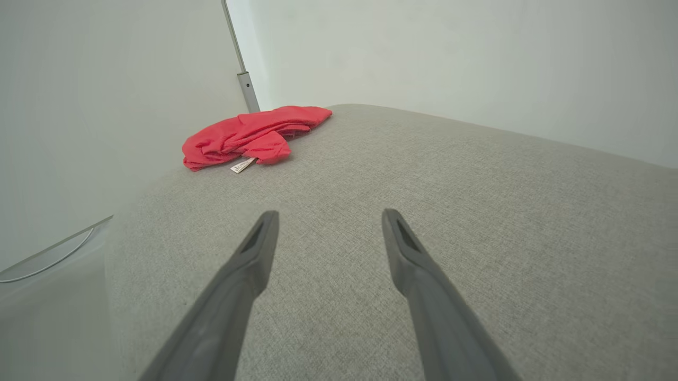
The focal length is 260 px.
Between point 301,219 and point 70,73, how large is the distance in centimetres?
89.7

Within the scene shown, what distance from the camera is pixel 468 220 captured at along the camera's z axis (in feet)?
0.63

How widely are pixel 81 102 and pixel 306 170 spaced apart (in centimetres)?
83.0

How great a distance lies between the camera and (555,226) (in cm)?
17.2

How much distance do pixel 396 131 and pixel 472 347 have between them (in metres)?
0.34

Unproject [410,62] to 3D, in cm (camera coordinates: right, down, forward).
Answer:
(15.1, -31.7, 55.1)

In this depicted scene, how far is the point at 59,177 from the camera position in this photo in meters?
0.71

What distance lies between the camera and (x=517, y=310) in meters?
0.13

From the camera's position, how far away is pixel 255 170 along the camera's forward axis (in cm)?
34.5

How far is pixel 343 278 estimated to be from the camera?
17.6cm

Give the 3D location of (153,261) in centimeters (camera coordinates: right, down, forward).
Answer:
(-17.3, 4.9, 23.5)

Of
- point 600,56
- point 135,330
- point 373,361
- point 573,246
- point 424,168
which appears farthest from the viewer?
point 600,56

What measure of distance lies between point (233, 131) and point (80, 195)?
0.75 metres

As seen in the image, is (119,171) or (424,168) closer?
(424,168)

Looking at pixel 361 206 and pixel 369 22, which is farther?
pixel 369 22

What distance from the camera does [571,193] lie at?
0.20 metres

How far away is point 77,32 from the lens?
0.64 meters

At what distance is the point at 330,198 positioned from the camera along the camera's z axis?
253 mm

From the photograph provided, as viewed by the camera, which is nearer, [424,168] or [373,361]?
[373,361]

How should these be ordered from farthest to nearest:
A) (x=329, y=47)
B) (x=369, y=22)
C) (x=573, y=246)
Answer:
(x=329, y=47) > (x=369, y=22) > (x=573, y=246)

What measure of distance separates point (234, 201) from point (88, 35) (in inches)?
31.99

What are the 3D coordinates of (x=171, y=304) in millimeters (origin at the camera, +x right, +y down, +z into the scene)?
(-127, 72, 191)

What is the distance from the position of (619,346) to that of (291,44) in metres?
0.94
